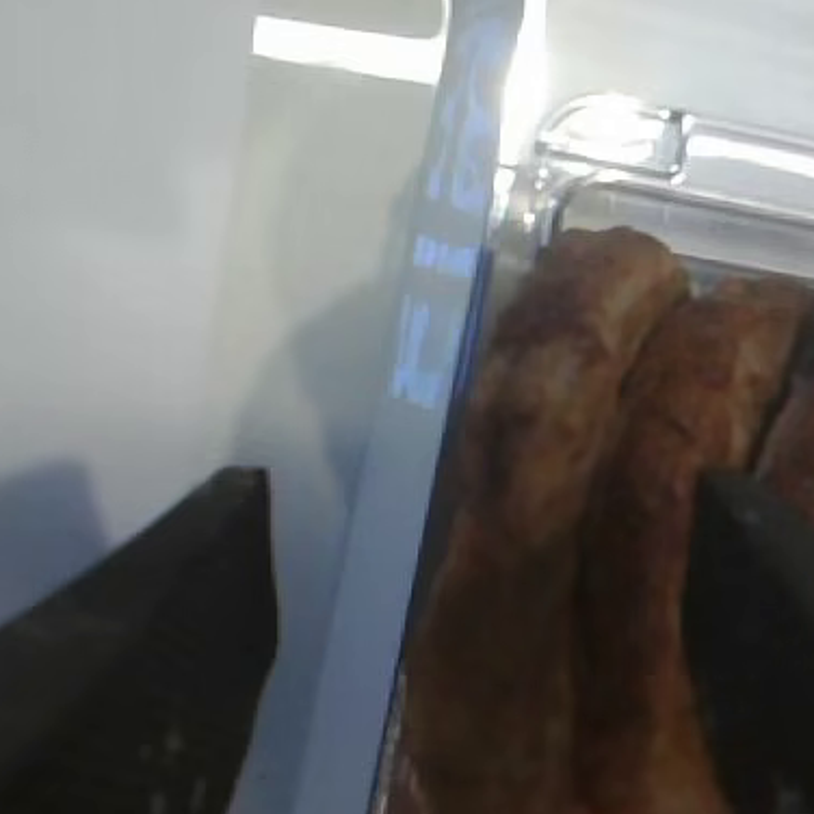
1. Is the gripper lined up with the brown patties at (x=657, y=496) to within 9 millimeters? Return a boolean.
False
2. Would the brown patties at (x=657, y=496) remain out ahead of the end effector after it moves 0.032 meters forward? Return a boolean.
False
